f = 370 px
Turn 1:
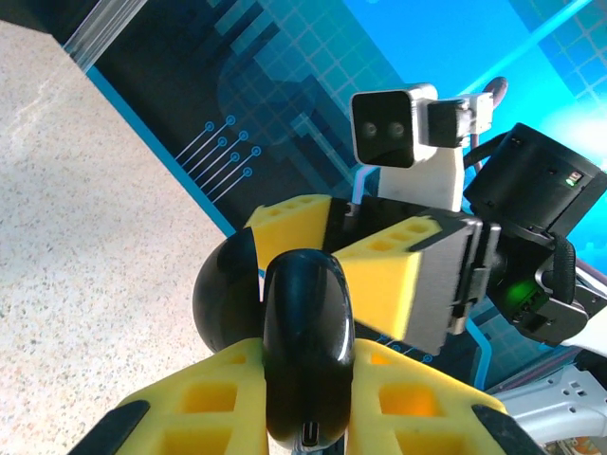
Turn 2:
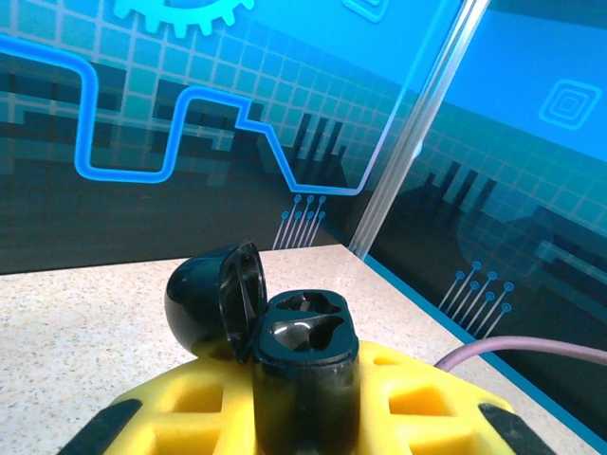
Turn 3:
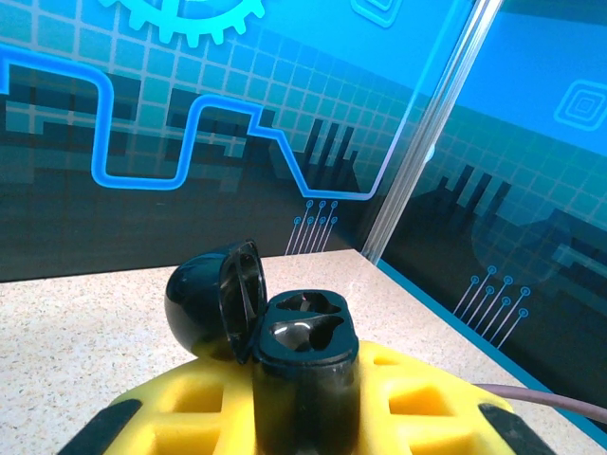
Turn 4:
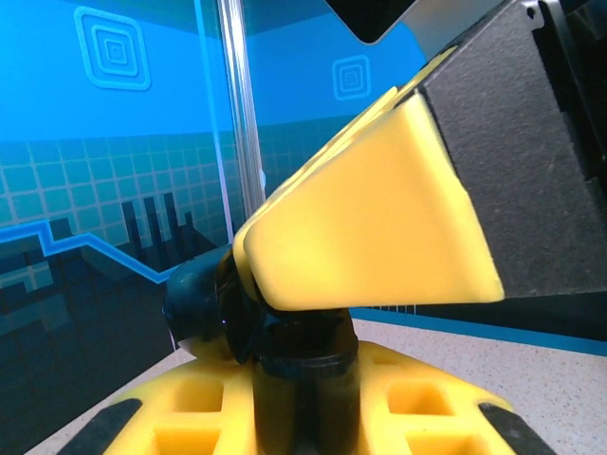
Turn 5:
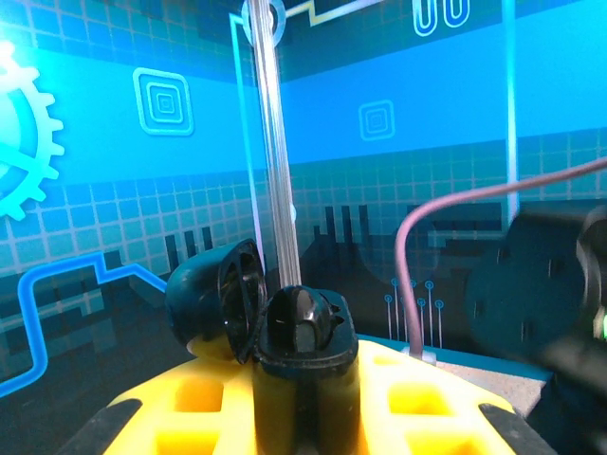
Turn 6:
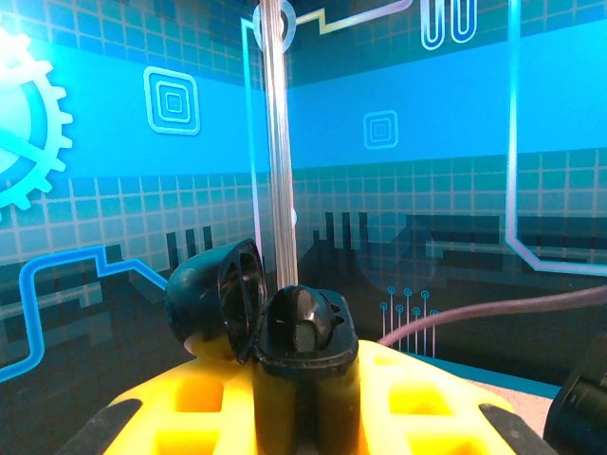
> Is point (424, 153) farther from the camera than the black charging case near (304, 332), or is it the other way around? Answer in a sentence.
Of point (424, 153) and the black charging case near (304, 332), the one with the larger depth is point (424, 153).
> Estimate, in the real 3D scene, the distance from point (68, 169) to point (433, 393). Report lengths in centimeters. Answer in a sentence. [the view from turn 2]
The real-world distance between point (68, 169) and point (433, 393) is approximately 52.8 cm.
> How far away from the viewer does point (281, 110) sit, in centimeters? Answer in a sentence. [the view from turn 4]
Measured from the camera, point (281, 110) is 79.5 cm away.
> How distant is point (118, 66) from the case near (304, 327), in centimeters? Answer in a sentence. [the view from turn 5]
The distance of the case near (304, 327) from point (118, 66) is about 67.7 cm.
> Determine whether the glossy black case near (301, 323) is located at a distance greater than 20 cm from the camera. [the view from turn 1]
No.
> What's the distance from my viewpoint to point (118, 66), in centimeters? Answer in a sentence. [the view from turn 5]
The z-distance from the camera to point (118, 66) is 60.1 cm.
